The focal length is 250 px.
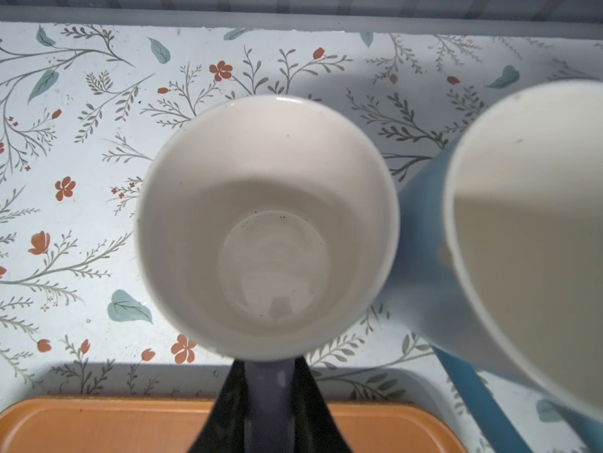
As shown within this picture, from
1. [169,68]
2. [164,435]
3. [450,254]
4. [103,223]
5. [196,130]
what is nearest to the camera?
[450,254]

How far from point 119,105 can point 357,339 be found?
23.7cm

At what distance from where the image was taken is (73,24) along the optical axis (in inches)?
7.75

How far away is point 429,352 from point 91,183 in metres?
0.25

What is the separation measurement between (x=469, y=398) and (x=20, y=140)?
0.33m

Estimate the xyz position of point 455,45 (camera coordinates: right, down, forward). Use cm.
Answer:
(11.9, -13.3, 21.3)

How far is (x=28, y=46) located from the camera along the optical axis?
190mm

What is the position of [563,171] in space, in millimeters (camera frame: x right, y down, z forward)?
(92, -19, 103)

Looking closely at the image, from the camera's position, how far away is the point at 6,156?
0.17m

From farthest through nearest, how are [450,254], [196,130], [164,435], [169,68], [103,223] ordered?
[169,68] → [103,223] → [164,435] → [196,130] → [450,254]

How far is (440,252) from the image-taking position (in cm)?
7.2

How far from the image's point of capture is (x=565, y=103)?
0.282ft

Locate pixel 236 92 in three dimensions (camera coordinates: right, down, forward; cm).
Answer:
(-5.2, -9.9, 19.2)

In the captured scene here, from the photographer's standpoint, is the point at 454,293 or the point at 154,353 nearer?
the point at 454,293

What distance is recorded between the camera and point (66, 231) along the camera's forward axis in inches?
6.34

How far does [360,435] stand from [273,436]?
0.303 ft

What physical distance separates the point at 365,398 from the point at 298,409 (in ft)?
0.33

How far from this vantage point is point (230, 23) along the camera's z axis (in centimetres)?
22.2

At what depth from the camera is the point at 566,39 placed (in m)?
0.22

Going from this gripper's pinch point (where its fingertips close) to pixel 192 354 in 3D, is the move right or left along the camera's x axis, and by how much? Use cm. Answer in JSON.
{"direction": "left", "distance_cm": 5.5}

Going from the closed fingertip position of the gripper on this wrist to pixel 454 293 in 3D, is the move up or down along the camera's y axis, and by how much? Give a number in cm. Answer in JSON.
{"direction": "up", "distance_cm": 3.2}

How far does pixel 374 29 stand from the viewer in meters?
0.22

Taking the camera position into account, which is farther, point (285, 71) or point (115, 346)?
point (285, 71)

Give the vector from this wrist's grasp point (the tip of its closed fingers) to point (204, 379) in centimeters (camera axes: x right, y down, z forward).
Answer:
(-4.6, 3.8, 5.4)

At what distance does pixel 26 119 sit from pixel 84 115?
4.9 cm

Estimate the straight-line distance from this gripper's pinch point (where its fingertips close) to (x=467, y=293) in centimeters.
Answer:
6.8

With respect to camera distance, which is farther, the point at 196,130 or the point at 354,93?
the point at 354,93
